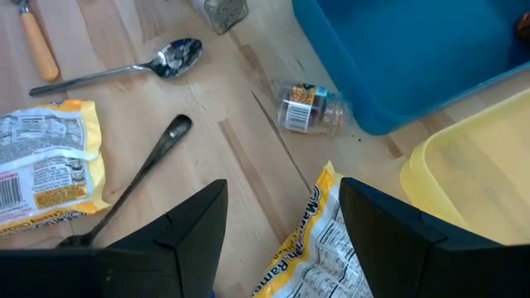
Question: How deep is the small jar seen at 310,108 relative to the fingertips, in the gripper's pointing direction, in cm?
Answer: 11.5

Question: how much to move the arm left or right and up or down so it lines up with the small jar seen at 310,108
I need it in cm. Use signs: + is left and up.
Answer: (-2.7, 1.0)

